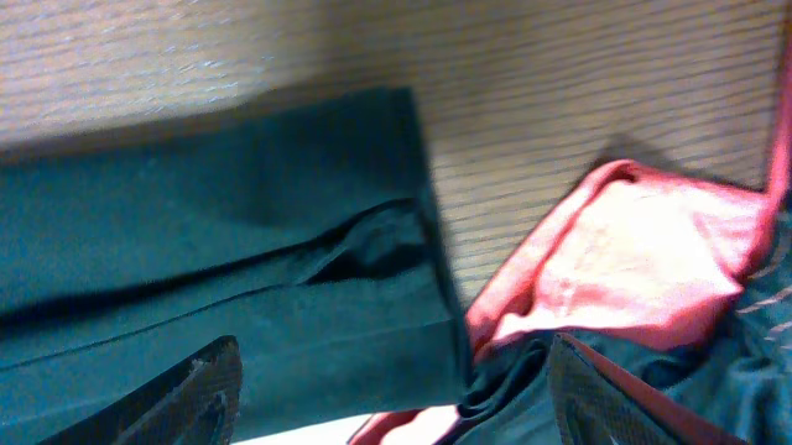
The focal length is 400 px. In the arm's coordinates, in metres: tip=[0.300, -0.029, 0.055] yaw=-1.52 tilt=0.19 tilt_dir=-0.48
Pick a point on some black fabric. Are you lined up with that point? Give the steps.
Black fabric: at (249, 233)
Where the gripper would land: (377, 265)
Gap right in the image ≈ -0.048 m
Gap up in the image ≈ 0.013 m
Image right, in the arm's axes = (cos(yaw), sin(yaw)) = (cos(-1.52), sin(-1.52)) = (0.051, -0.999)
Image up, in the arm's axes = (-sin(yaw), cos(yaw)) = (0.999, 0.051)
Move = gap right * image right + gap up * image up = -0.048 * (0.051, -0.999) + 0.013 * (0.999, 0.051) = (0.011, 0.049) m
Target = tip + move = (0.300, -0.029) + (0.011, 0.049) = (0.311, 0.020) m
Distance to move = sqrt(0.011^2 + 0.049^2) = 0.050 m
Lined up (within 0.02 m)? 0.050 >= 0.02, so no
